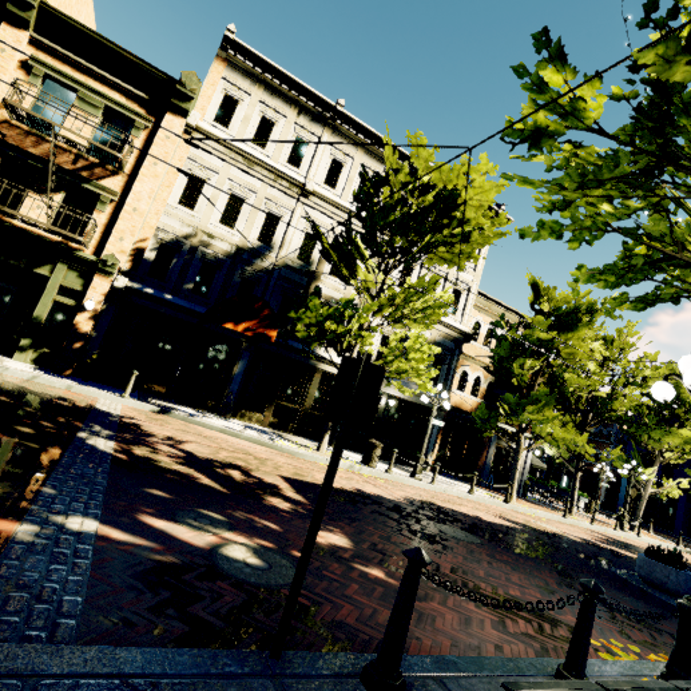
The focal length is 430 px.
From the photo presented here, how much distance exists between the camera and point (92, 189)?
1460cm

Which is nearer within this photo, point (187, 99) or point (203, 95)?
point (187, 99)

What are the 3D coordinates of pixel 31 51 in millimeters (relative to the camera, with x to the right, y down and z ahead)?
(-10227, -9629, 13962)

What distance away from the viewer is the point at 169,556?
4182 millimetres

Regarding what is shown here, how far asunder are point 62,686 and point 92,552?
183 cm

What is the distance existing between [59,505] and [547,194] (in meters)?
7.14

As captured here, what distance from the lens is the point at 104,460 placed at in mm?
6660

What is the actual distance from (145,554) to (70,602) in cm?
105

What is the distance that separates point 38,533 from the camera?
12.6ft

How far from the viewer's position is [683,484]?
2379 cm

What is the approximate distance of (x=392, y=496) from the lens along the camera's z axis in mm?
11515

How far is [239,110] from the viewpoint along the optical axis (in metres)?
17.4

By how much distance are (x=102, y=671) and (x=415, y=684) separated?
6.50 feet

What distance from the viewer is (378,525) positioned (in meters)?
7.86

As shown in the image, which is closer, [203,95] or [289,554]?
[289,554]

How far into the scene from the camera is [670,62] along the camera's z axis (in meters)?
3.16

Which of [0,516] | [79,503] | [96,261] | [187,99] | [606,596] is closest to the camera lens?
[0,516]

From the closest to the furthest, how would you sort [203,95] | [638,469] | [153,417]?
[153,417] → [203,95] → [638,469]

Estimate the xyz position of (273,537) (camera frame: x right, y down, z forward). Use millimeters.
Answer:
(-900, 2412, 5553)

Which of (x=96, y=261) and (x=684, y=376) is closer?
(x=684, y=376)

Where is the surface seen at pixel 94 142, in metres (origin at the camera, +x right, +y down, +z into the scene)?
(-7.89, -6.43, 13.52)

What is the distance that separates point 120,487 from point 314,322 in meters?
8.67

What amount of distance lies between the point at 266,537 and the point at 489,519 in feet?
31.2
